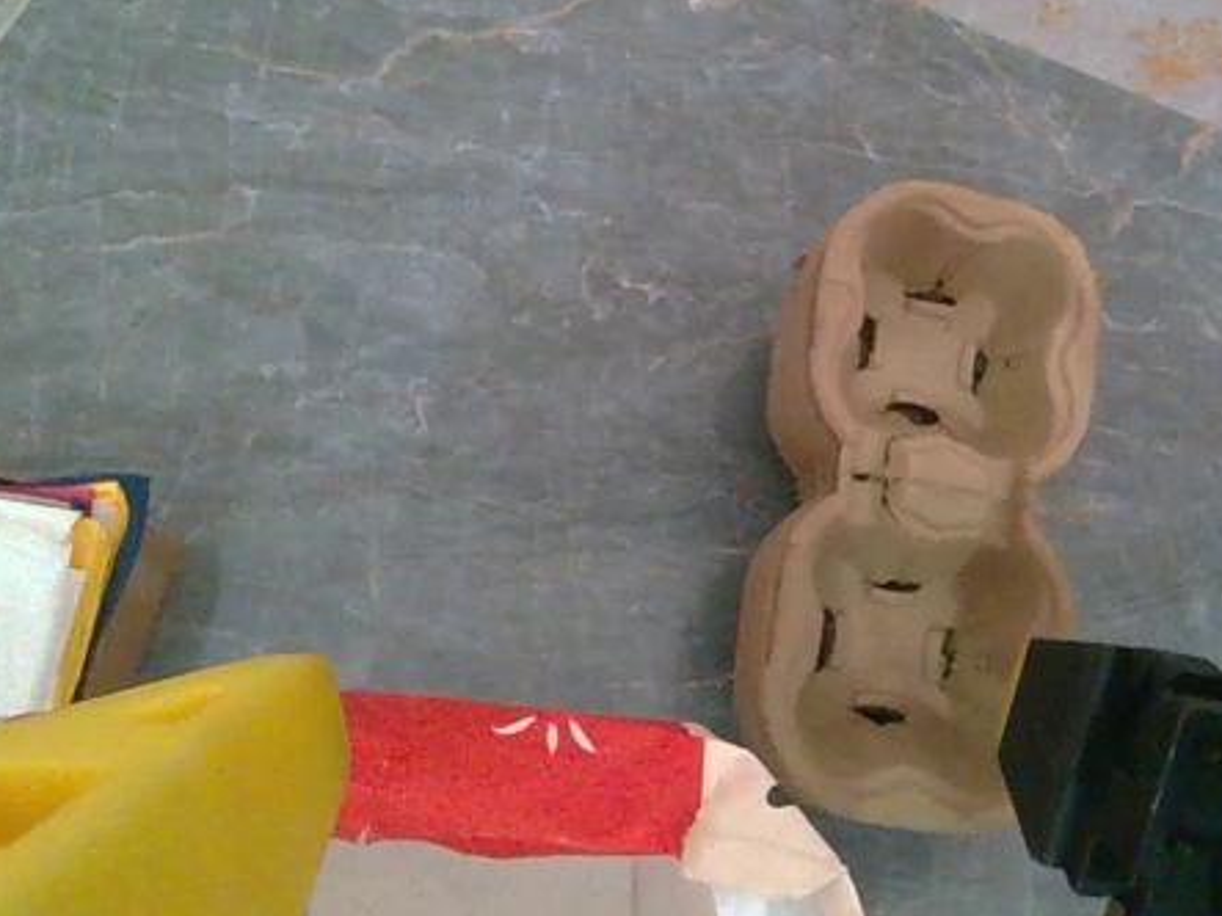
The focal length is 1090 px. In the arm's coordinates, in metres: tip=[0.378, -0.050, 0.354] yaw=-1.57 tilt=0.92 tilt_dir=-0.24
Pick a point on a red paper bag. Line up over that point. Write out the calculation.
Red paper bag: pixel (503, 776)
Going straight down, the gripper lands at: (610, 755)
Gap right in the picture ≈ -0.018 m
Gap up in the picture ≈ -0.003 m
Picture right, in the arm's axes = (cos(yaw), sin(yaw)) = (cos(-1.57), sin(-1.57)) = (0.001, -1.000)
Picture up, in the arm's axes = (-sin(yaw), cos(yaw)) = (1.000, 0.001)
Move = gap right * picture right + gap up * picture up = -0.018 * (0.001, -1.000) + (-0.003) * (1.000, 0.001) = (-0.003, 0.018) m
New position = tip + move = (0.378, -0.050) + (-0.003, 0.018) = (0.375, -0.032) m
Distance to move = sqrt((-0.003)^2 + 0.018^2) = 0.018 m
Lined up before moving (within 0.02 m)? 0.018 < 0.02, so yes
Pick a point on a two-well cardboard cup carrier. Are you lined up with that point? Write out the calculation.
Two-well cardboard cup carrier: pixel (906, 522)
Going straight down, the gripper lands at: (610, 755)
Gap right in the picture ≈ 0.114 m
Gap up in the picture ≈ 0.078 m
Picture right, in the arm's axes = (cos(yaw), sin(yaw)) = (cos(-1.57), sin(-1.57)) = (0.001, -1.000)
Picture up, in the arm's axes = (-sin(yaw), cos(yaw)) = (1.000, 0.001)
Move = gap right * picture right + gap up * picture up = 0.114 * (0.001, -1.000) + 0.078 * (1.000, 0.001) = (0.078, -0.114) m
New position = tip + move = (0.378, -0.050) + (0.078, -0.114) = (0.456, -0.164) m
Distance to move = sqrt(0.078^2 + (-0.114)^2) = 0.138 m
Lined up (within 0.02 m)? 0.138 >= 0.02, so no
